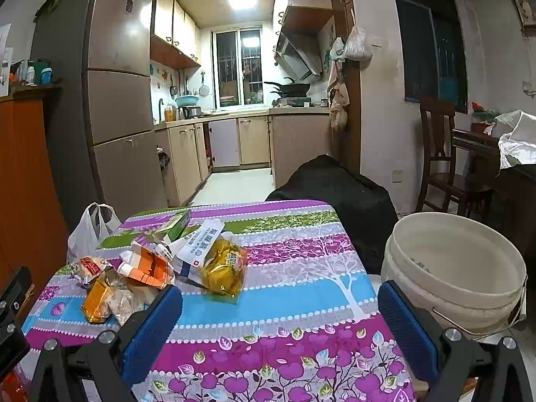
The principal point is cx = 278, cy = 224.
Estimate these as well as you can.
Prompt: Estimate the offset from the camera to the yellow wrapper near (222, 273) in meters, expressed along x right, y down, z forward.
Response: (-0.083, 0.074, 0.320)

